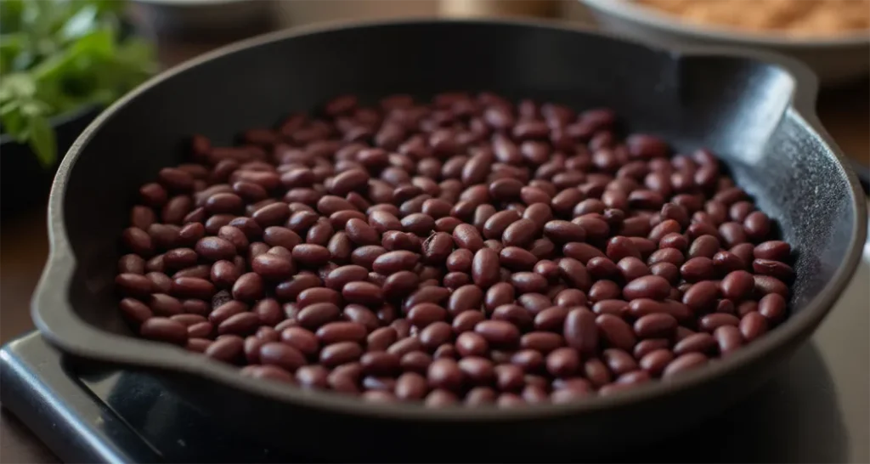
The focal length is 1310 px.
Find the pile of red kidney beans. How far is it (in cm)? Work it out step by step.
Pixel: (449, 255)
Endpoints: (126, 245), (789, 260)
Apparent size = √((789 − 126)² + (260 − 245)²) = 663 px
Physical size ≈ 21.9 cm
Depth = focal length × physical size / apparent size = 1310 × 21.9 / 663 = 43.3 cm
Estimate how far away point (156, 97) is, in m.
0.471
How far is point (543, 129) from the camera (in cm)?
50.9
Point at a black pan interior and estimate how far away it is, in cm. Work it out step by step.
Pixel: (441, 65)
Endpoints: (81, 150), (800, 120)
Apparent size = √((800 − 81)² + (150 − 120)²) = 720 px
Physical size ≈ 27.4 cm
Depth = focal length × physical size / apparent size = 1310 × 27.4 / 720 = 49.9 cm
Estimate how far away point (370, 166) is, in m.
0.485
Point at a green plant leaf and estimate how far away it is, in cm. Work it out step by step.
Pixel: (42, 140)
Endpoints: (35, 115), (50, 166)
Apparent size = √((50 − 35)² + (166 − 115)²) = 53 px
Physical size ≈ 1.9 cm
Depth = focal length × physical size / apparent size = 1310 × 1.9 / 53 = 47.0 cm
